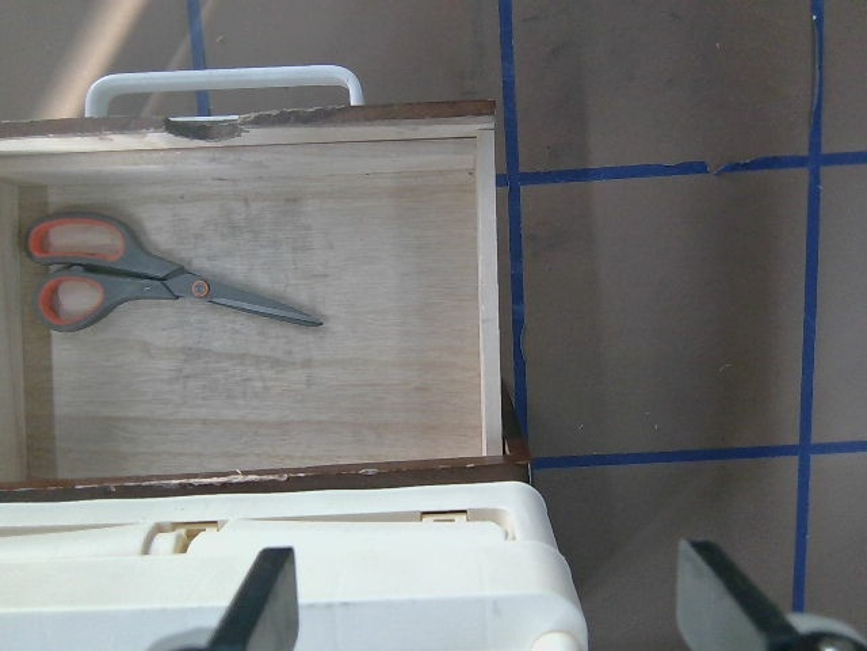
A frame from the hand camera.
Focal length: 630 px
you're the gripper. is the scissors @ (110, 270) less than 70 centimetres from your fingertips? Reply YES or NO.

YES

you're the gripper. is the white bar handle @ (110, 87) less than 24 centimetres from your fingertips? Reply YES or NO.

NO

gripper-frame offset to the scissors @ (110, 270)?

left by 22.0 centimetres, up by 6.9 centimetres and forward by 24.3 centimetres

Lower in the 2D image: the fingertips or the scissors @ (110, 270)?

the fingertips

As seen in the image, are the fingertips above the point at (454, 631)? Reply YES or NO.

YES

